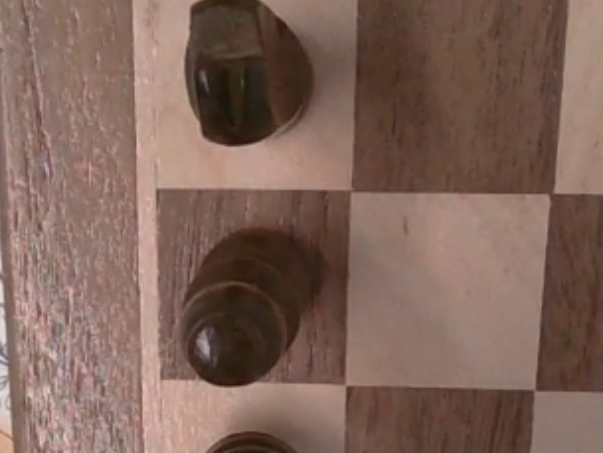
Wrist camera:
Prompt: If I'm looking through this camera, how far away is pixel [572, 331] in cm?
Response: 13.2

Prompt: what is distance of pixel [554, 281] to the camera
[cm]
Response: 13.1

Prompt: For this image, determine the depth of pixel [261, 177]. [cm]
Response: 13.0

Prompt: Depth of pixel [315, 109] from the viewer in cm?
Response: 12.9

Prompt: What's the camera's distance to pixel [435, 133] in cm?
Response: 12.9

